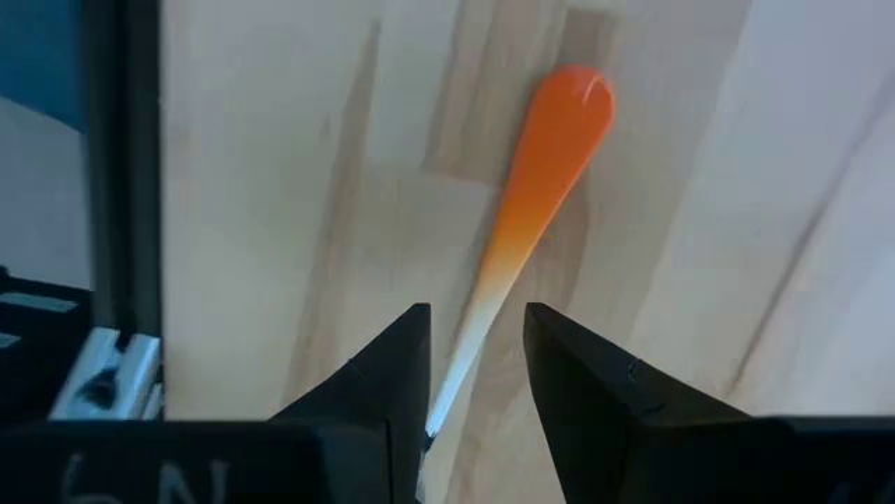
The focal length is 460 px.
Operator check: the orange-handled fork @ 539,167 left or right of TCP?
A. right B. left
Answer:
A
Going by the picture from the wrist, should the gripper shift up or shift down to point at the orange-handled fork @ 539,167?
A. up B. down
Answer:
A
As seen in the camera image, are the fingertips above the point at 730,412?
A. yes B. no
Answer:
A
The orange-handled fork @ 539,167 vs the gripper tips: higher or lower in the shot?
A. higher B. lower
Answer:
A
